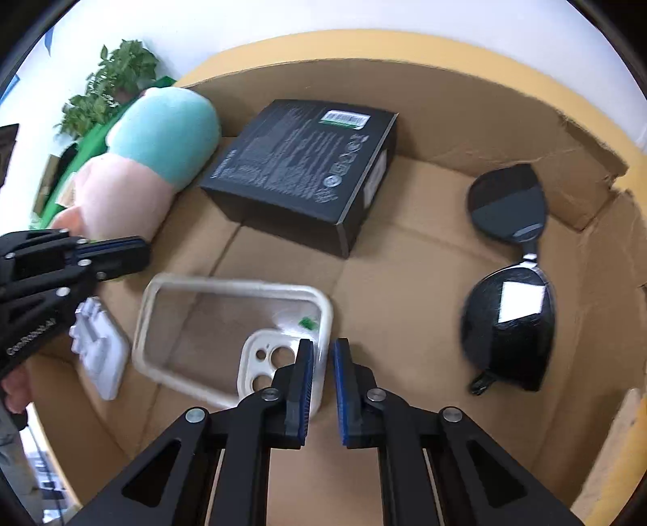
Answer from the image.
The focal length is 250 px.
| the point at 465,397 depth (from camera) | 8.3cm |
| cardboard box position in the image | 404,283 |
